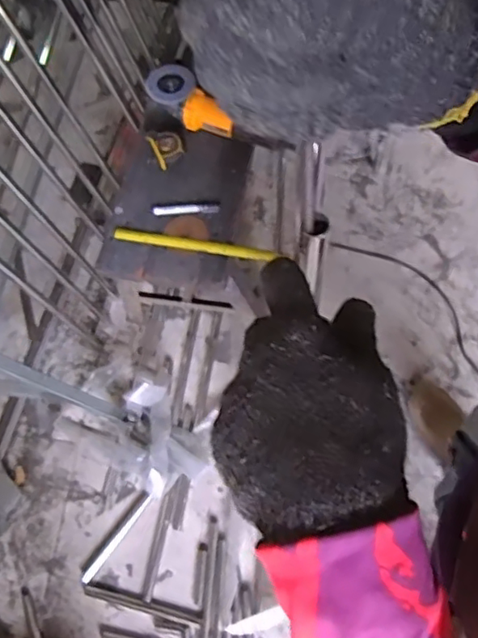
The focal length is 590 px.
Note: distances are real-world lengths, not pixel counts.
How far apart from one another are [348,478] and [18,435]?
125.5 centimetres

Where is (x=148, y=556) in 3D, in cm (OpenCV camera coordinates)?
(-18.5, 48.5, 125.9)

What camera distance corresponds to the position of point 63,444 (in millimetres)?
1348

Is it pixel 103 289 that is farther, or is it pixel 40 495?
pixel 103 289

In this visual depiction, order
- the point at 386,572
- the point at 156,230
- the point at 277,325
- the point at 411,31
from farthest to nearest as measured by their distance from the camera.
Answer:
the point at 156,230 → the point at 277,325 → the point at 386,572 → the point at 411,31

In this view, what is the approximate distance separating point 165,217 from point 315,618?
0.930m

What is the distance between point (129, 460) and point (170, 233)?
0.530 meters

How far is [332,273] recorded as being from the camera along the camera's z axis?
4.729ft

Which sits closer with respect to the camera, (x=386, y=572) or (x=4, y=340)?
(x=386, y=572)

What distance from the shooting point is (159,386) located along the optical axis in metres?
1.256

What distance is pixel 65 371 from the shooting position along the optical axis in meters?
1.406

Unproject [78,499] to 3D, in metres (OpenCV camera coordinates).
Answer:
(-0.343, 0.381, 1.300)

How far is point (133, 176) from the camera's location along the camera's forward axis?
1.122m

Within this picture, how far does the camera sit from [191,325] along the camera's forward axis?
57.50 inches

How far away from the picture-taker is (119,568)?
1.246 m

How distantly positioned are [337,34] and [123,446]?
1.249 m

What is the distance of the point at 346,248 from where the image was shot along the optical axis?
145.9 centimetres

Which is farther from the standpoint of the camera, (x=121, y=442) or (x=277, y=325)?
(x=121, y=442)

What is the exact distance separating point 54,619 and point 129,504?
0.814 ft

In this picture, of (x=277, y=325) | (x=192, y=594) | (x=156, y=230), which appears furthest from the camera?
(x=192, y=594)

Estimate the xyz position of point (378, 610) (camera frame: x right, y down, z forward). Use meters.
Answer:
(0.054, 0.113, 0.238)

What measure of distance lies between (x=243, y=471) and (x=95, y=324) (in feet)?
3.956

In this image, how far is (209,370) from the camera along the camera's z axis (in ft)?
4.572
